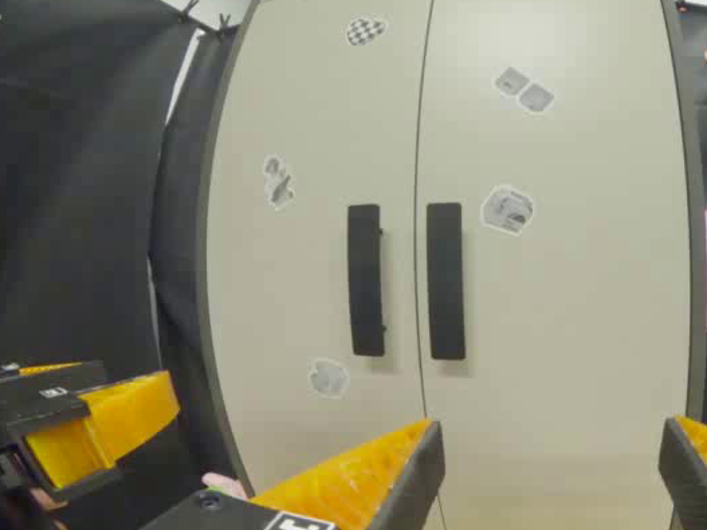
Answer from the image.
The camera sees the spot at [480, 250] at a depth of 0.370 m.
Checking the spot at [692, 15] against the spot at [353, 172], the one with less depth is the spot at [353, 172].
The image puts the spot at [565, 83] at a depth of 0.338 m.
